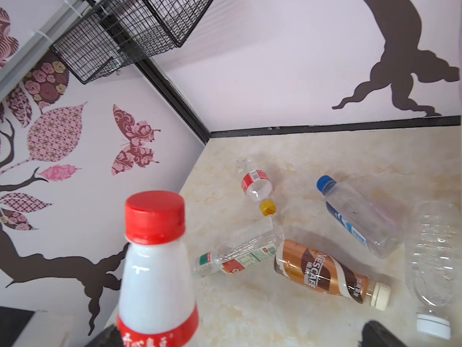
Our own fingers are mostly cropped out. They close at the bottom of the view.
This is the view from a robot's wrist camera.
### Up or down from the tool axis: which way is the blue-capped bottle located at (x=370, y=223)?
Shift down.

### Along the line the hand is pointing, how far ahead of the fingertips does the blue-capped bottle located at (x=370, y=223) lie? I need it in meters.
Approximately 0.249 meters.

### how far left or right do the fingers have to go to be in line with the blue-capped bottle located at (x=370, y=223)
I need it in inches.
Approximately 7.3 inches right.

